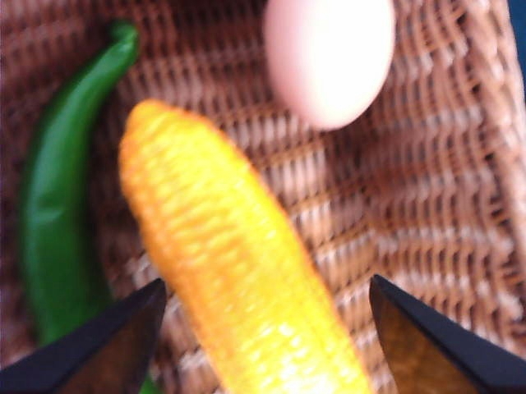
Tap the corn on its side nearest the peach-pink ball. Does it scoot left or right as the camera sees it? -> left
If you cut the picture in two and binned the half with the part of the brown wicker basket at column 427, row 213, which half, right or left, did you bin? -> right
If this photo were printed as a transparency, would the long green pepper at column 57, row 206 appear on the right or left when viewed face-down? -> right
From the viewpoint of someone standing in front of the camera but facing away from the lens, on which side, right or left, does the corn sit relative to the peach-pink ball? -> left
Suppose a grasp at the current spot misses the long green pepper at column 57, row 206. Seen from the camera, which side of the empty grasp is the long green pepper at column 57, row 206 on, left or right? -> left
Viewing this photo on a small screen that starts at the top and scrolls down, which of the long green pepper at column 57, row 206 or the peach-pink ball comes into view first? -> the peach-pink ball
